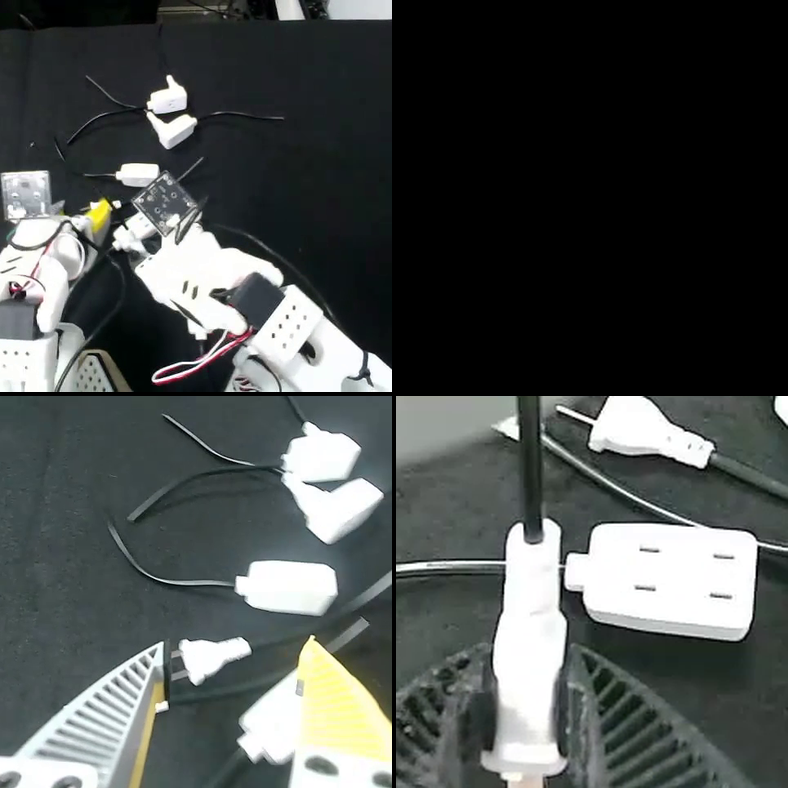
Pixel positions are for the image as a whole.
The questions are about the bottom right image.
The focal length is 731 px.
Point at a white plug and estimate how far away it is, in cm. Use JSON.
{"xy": [528, 622], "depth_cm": 12.7}
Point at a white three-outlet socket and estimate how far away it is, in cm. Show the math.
Position in the image: (667, 580)
Opposite edges: (654, 632), (666, 523)
Size in pixels = √((666 − 654)² + (632 − 523)²) = 110 px
True size ≈ 3.2 cm
Distance from the camera = focal length × true size ÷ size in pixels = 731 × 3.2 ÷ 110 = 21.3 cm
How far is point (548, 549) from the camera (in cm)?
12.7
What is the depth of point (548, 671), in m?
0.127
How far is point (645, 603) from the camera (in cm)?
21.0
